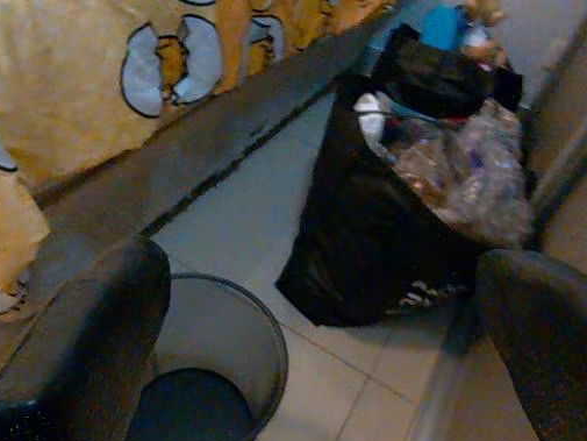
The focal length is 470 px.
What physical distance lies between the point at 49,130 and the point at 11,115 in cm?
4.9

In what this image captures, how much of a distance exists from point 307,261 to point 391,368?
0.821 feet

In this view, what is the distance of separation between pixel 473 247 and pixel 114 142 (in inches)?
22.10

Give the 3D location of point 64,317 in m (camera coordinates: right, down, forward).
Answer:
(-0.031, 0.013, 0.064)

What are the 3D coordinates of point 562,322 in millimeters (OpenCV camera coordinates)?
(42, 16, 75)

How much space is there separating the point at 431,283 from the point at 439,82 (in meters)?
0.48

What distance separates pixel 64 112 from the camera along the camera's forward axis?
22.25 inches

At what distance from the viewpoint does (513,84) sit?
3.578 ft

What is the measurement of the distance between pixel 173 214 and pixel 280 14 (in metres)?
0.45

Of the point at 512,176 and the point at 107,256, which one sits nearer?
the point at 107,256

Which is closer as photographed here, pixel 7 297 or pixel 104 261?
pixel 104 261

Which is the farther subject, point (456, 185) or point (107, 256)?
point (456, 185)

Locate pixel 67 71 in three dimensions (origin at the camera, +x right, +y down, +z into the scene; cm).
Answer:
(-26.4, -17.4, 54.9)

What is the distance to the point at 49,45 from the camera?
0.52 meters

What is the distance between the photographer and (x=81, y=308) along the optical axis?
2.53 inches

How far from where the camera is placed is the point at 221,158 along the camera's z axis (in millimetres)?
1032

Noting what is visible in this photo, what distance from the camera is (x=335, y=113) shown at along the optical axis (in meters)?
0.92

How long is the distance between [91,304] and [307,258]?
84.9cm

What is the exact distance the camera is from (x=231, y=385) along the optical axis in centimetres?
76.1

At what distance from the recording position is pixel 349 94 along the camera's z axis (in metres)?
0.97

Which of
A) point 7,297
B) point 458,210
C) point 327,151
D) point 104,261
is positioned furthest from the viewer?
point 327,151

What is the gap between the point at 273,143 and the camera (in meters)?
1.22

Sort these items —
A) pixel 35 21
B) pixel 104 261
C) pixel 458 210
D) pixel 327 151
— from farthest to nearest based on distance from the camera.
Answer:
pixel 327 151, pixel 458 210, pixel 35 21, pixel 104 261
